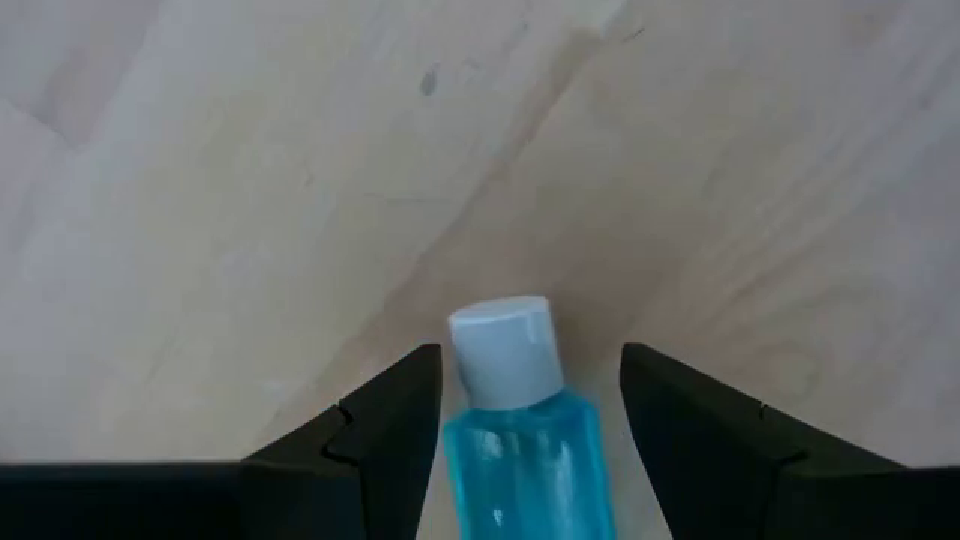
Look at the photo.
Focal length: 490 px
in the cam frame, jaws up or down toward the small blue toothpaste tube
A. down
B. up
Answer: A
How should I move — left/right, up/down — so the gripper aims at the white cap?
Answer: 0.6 cm left; 0.4 cm up
